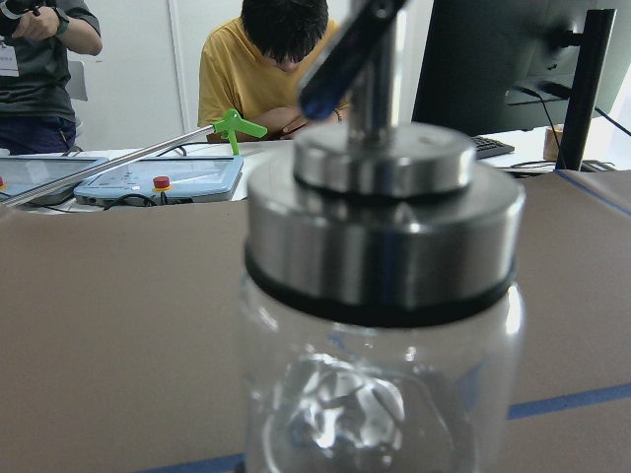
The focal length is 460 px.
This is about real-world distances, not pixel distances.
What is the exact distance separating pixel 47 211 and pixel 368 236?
757mm

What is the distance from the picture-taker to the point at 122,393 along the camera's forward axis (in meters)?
0.30

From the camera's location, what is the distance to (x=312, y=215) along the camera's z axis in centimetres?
28.0

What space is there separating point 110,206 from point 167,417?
0.63 m

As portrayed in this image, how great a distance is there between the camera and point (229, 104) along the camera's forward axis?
4.036 feet

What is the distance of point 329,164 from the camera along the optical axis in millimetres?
304

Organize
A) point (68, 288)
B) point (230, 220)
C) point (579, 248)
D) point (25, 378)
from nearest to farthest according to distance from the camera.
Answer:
point (25, 378) → point (68, 288) → point (579, 248) → point (230, 220)

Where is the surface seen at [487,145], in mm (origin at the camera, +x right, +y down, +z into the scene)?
(435, -229, 1162)

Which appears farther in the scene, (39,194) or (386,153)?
(39,194)

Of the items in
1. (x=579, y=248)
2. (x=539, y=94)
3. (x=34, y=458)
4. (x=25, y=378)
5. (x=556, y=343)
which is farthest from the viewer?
(x=539, y=94)

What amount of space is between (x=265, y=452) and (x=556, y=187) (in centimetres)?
58.1

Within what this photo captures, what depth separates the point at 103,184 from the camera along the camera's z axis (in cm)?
88.0

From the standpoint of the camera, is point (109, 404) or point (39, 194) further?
point (39, 194)

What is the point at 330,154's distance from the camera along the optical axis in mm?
309

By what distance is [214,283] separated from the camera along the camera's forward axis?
0.43 m

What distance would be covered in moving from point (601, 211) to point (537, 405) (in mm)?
384

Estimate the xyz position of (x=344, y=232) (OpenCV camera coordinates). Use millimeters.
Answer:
(17, -2, 271)

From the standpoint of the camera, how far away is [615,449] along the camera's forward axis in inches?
10.43

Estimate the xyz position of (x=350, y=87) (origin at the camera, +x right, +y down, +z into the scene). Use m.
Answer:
(0.024, -0.103, 0.318)

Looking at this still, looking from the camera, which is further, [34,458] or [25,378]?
[25,378]

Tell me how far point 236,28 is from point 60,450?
3.799 ft

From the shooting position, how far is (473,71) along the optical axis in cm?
72.7

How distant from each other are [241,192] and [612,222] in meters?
0.62
